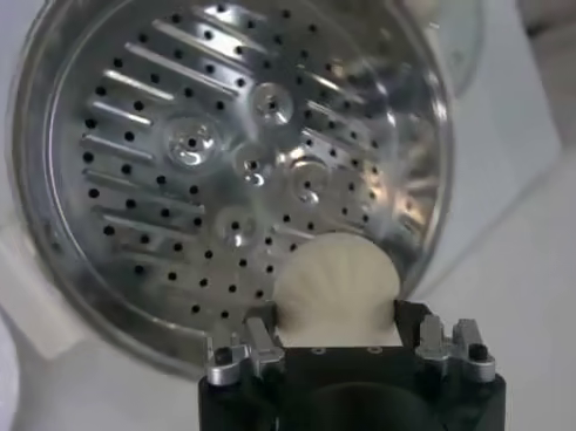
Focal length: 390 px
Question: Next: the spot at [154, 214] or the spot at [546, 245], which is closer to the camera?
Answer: the spot at [154, 214]

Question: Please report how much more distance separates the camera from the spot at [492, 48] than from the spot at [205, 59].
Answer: 276 mm

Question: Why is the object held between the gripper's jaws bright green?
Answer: It isn't green; the held object is a pale cream colour.

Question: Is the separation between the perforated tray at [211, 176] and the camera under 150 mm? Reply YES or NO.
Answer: NO

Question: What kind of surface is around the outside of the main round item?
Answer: A plain whitish surface

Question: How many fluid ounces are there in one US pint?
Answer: There are 16 US fluid ounces in one US pint.

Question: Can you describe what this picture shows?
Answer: A black gripper holds a pale, rounded, bun-like object over a shiny round metal pan with holes in its base.

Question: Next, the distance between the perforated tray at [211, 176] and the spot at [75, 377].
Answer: 286 mm

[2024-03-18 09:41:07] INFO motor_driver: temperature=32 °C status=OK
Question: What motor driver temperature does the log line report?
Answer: 32 °C

